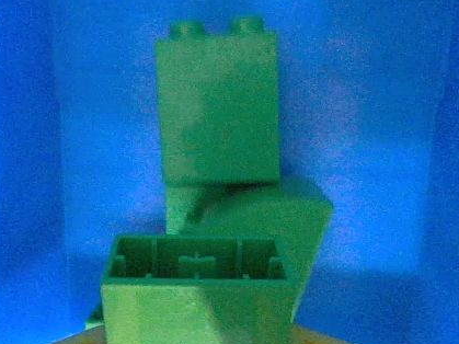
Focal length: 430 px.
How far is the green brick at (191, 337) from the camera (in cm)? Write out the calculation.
Physical size ≈ 3.0 cm
Edge pixels: (106, 337), (288, 339)
Size in pixels = √((288 − 106)² + (339 − 337)²) = 182 px
Depth = focal length × physical size / size in pixels = 430 × 3.0 / 182 = 7.1 cm
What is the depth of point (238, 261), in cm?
7.9
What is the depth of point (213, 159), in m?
0.12
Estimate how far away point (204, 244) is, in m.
0.08
